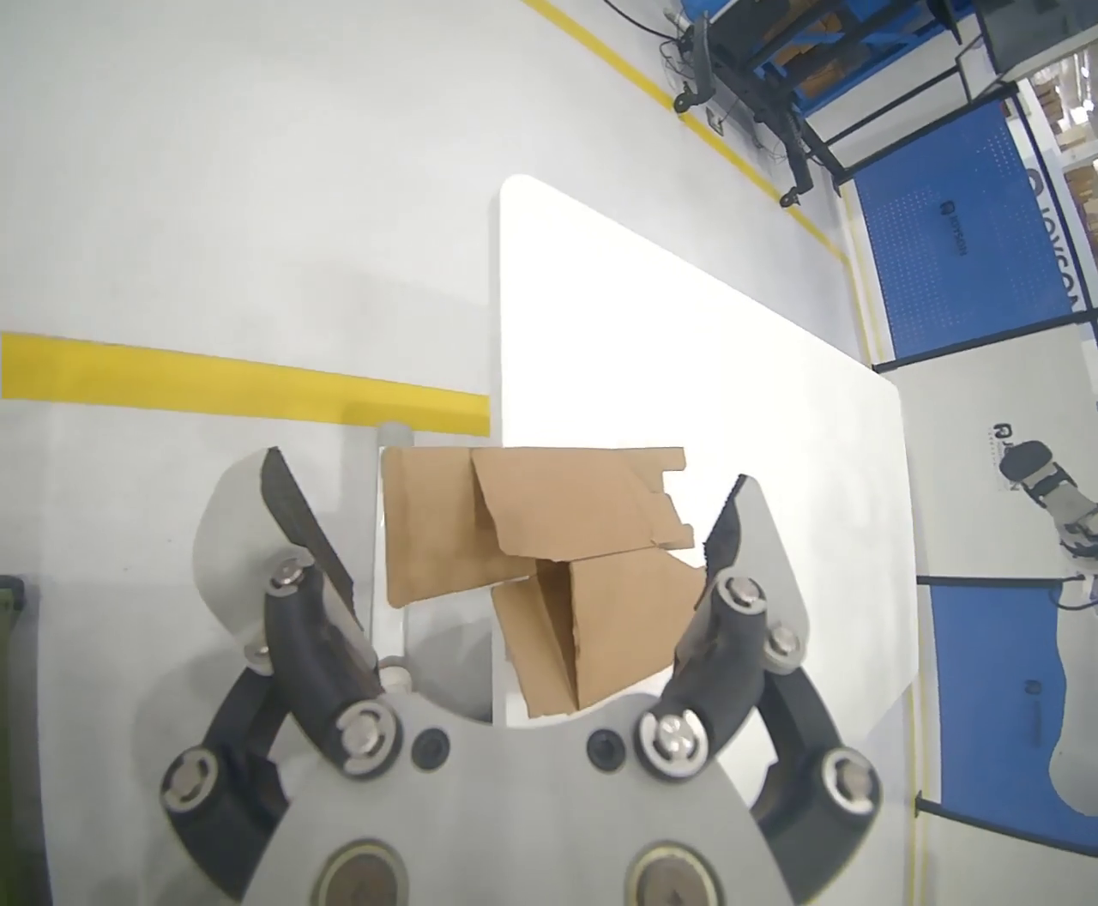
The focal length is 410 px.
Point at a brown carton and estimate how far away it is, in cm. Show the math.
Position in the image: (549, 533)
Opposite edges: (543, 449), (543, 714)
Size in pixels = 714 - 449 = 265 px
Actual size ≈ 15.4 cm
Distance from the camera = focal length · actual size / size in pixels = 410 · 15.4 / 265 = 23.8 cm
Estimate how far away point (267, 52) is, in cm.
78.8
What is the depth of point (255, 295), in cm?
72.6
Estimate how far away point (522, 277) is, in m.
0.277
